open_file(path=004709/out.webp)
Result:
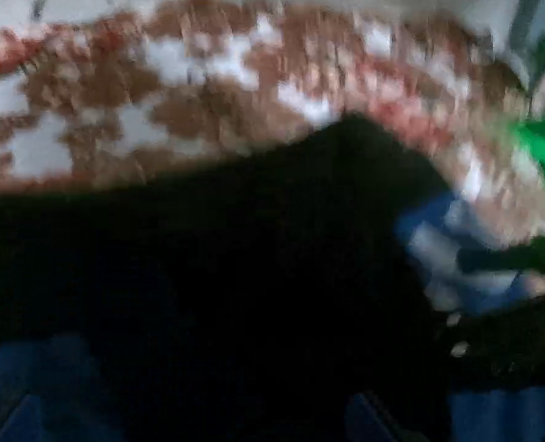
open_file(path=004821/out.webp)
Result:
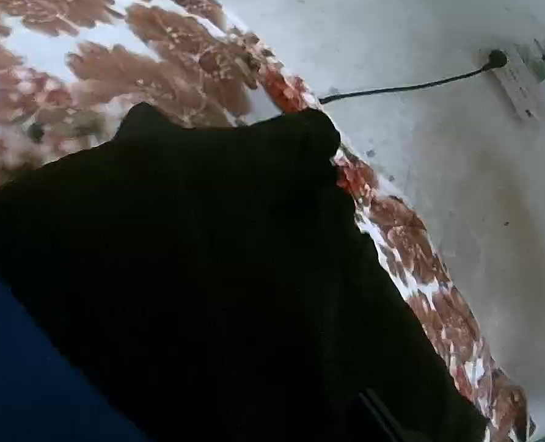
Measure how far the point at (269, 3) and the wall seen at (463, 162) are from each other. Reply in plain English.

49.1 cm

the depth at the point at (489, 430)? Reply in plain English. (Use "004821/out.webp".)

Looks like 75.9 cm.

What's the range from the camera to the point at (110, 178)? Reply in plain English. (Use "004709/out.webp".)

Roughly 34.2 cm from the viewpoint.

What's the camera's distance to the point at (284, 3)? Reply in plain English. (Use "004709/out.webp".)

It's about 69.2 cm away.

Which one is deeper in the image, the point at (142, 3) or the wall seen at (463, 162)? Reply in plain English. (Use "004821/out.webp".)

The more distant is the wall seen at (463, 162).

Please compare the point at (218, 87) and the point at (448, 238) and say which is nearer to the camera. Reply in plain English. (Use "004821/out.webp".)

That would be the point at (218, 87).

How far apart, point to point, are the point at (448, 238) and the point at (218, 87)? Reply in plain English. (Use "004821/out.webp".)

About 60.0 cm apart.

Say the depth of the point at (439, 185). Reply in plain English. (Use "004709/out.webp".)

Its depth is about 38.0 cm.

